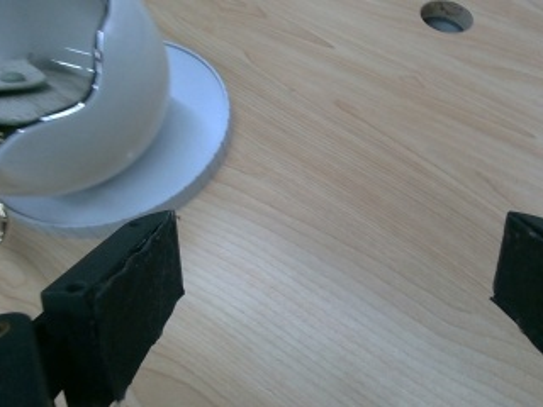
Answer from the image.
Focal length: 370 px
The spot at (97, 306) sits 63 mm from the camera.
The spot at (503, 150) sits 254 mm from the camera.
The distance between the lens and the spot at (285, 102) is 283 mm.
